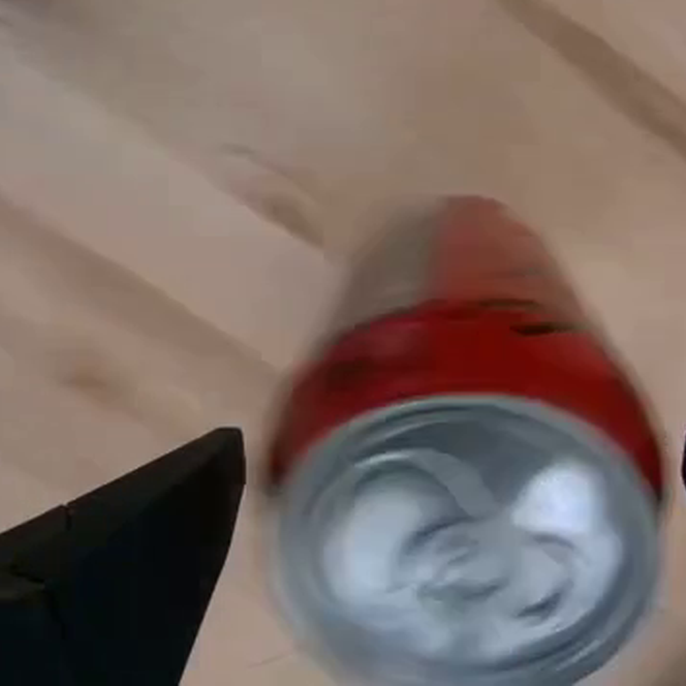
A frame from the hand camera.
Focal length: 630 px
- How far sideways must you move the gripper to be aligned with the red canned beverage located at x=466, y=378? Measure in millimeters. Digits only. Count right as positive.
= -4
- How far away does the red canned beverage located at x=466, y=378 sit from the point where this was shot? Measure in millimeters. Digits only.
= 76
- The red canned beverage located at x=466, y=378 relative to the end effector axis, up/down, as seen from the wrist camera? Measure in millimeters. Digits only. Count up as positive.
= +25
